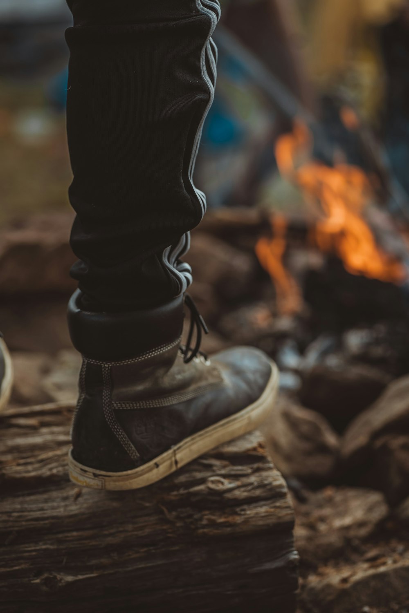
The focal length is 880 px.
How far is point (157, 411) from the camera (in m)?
1.078
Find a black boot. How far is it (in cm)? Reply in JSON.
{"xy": [157, 394], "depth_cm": 107.7}
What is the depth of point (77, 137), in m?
0.969
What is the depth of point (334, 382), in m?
1.596
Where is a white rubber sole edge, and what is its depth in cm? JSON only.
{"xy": [180, 448], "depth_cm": 109.3}
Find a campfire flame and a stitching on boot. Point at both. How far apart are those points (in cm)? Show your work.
Campfire flame: at (335, 213), depth ≈ 213.8 cm
Stitching on boot: at (169, 399), depth ≈ 109.0 cm
Offset in the image plane ≈ 50.1 cm
Depth offset = 213.8 - 109.0 = 104.8 cm
Total distance = √(offset in the image plane² + depth offset²) = √(50.1² + 104.8²) = 116.2 cm
